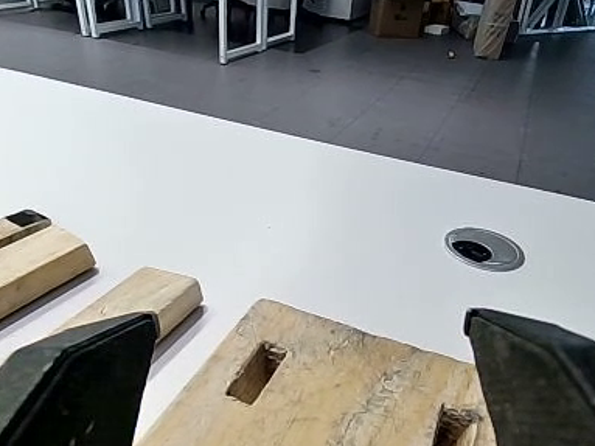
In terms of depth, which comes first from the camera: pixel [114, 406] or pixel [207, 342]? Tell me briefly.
Pixel [114, 406].
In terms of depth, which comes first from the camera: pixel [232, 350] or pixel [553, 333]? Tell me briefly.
Pixel [553, 333].
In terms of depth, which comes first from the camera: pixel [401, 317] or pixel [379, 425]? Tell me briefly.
Pixel [379, 425].
